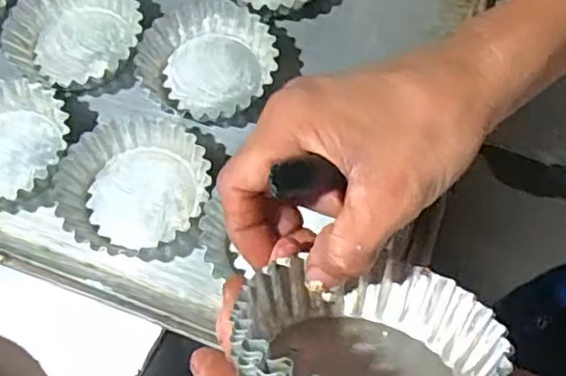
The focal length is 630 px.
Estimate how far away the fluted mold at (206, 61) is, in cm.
46.7
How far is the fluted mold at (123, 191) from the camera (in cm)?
42.5
